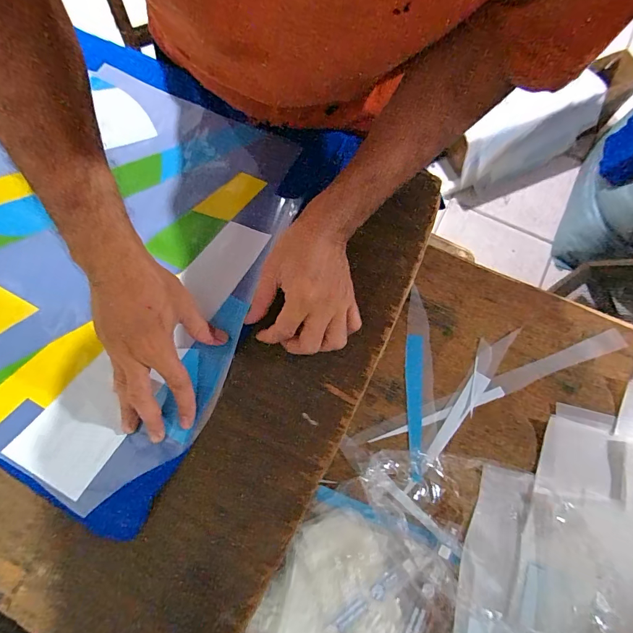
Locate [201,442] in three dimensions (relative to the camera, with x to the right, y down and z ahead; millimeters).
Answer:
(-117, 129, 369)

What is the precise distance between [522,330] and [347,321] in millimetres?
214

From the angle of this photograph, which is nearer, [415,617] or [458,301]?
[415,617]

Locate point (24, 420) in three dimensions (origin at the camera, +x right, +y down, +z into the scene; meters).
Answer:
(-0.308, 0.110, 0.380)

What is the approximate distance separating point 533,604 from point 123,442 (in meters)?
0.425

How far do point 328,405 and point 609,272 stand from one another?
1159 millimetres

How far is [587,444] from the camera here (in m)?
0.394

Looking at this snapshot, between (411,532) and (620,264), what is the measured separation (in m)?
1.146

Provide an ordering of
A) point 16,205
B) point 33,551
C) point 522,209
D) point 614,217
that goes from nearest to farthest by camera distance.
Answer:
point 33,551 → point 16,205 → point 614,217 → point 522,209

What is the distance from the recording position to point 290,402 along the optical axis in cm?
38.2

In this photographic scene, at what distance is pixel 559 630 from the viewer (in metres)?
0.334

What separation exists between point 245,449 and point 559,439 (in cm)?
32.8

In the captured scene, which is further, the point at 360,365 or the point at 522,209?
the point at 522,209

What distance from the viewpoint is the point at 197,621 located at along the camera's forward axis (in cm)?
32.5

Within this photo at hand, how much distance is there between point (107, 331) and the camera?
32.0 cm

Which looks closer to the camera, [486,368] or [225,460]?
[225,460]

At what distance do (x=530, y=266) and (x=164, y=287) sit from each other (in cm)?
140.7

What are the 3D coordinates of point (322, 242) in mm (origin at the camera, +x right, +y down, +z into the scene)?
(5, -69, 353)

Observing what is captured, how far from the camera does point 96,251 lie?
293 millimetres

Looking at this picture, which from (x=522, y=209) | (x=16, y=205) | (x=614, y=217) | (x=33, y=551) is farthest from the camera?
(x=522, y=209)

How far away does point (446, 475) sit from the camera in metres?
0.380

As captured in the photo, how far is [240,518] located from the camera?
1.148 feet

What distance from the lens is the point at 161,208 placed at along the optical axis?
17.65 inches
